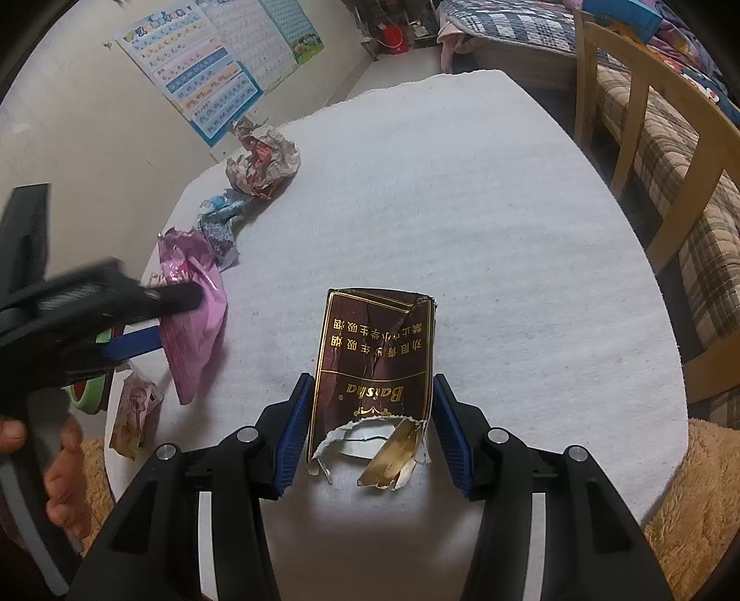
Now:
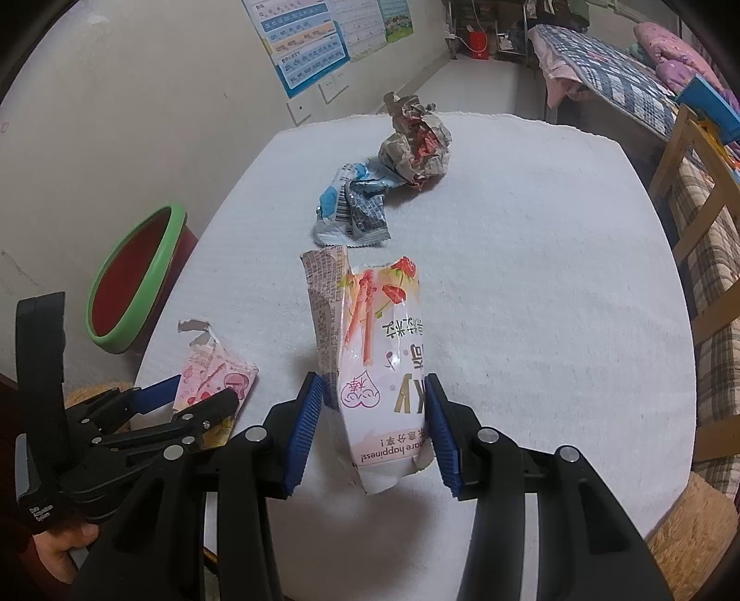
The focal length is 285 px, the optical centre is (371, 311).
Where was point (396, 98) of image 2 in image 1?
[236, 124]
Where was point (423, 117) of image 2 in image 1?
[253, 131]
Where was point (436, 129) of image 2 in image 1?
[265, 137]
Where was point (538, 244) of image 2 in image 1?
[377, 201]
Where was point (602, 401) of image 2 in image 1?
[480, 358]
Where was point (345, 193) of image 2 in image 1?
[200, 229]
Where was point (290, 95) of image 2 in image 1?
[211, 144]
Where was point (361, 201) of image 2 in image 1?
[218, 229]
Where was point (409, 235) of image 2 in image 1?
[258, 243]
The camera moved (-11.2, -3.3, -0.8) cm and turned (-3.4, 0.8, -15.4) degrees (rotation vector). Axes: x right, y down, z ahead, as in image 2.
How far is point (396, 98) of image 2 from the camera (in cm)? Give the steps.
In image 1: (236, 124)
Lens distortion: too large to triangulate
Estimated depth ≈ 22.4 cm
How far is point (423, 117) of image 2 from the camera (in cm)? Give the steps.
In image 1: (253, 131)
Lens distortion: too large to triangulate
Estimated depth ≈ 21.2 cm
